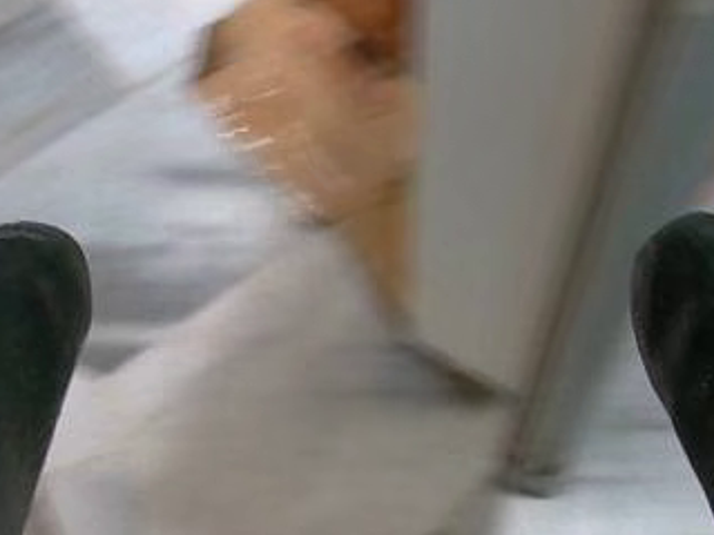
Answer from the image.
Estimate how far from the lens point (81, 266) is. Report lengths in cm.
10.2 cm.
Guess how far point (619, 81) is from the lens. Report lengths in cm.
38.8 cm.
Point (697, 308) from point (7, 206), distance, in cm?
100.5 cm.
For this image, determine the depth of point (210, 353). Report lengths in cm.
90.3 cm.
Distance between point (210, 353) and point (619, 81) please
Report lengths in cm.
59.8 cm.
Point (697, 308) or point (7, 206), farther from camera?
Point (7, 206).
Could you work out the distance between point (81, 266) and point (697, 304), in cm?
6.5 cm.
